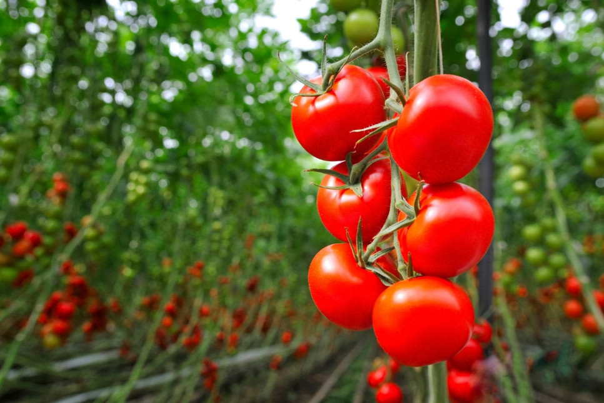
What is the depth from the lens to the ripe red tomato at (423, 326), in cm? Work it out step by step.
Edge pixels: (372, 321), (474, 321)
Real size across the line of sight ≈ 8.5 cm
Size in the image = 474 - 372 = 102 px
Focal length ≈ 380 px
Depth = focal length × real size / size in the image = 380 × 8.5 / 102 = 31.7 cm
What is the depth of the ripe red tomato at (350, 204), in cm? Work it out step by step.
Edge pixels: (368, 167), (368, 243)
Real size across the line of sight ≈ 7.7 cm
Size in the image = 243 - 167 = 76 px
Depth = focal length × real size / size in the image = 380 × 7.7 / 76 = 38.5 cm
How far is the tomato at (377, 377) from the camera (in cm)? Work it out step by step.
Edge pixels: (367, 383), (388, 372)
Real size across the line of sight ≈ 5.0 cm
Size in the image = √((388 - 367)² + (383 - 372)²) = 24 px
Depth = focal length × real size / size in the image = 380 × 5.0 / 24 = 79.2 cm
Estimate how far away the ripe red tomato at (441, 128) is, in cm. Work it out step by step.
Edge pixels: (440, 74), (440, 184)
Real size across the line of sight ≈ 9.3 cm
Size in the image = 184 - 74 = 110 px
Depth = focal length × real size / size in the image = 380 × 9.3 / 110 = 32.1 cm
